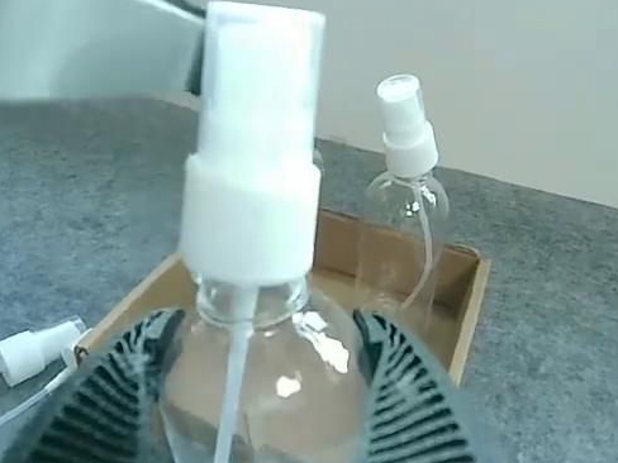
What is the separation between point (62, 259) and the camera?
0.355 meters

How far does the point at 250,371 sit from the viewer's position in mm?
100

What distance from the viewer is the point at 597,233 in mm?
413

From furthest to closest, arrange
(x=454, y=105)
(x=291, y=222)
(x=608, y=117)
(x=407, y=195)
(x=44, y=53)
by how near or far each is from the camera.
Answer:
(x=454, y=105) > (x=608, y=117) > (x=407, y=195) > (x=291, y=222) > (x=44, y=53)

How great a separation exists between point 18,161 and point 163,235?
0.166 m

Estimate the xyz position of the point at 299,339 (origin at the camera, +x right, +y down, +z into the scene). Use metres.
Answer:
(-0.002, 0.019, 0.102)

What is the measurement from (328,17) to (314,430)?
412mm

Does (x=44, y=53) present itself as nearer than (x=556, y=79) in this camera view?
Yes

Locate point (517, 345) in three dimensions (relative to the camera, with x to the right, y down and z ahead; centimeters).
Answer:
(11.3, 6.2, 31.9)

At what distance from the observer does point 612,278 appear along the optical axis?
372 mm

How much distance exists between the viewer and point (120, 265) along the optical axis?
0.354 m

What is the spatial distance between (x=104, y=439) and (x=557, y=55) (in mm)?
410

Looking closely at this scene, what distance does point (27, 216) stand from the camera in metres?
0.391

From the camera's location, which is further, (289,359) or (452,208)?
(452,208)

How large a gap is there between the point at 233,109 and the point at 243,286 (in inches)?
1.14

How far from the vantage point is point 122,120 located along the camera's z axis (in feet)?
1.721

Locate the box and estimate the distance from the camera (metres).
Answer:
(474,289), 0.291 metres

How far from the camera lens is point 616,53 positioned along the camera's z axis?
0.391 meters
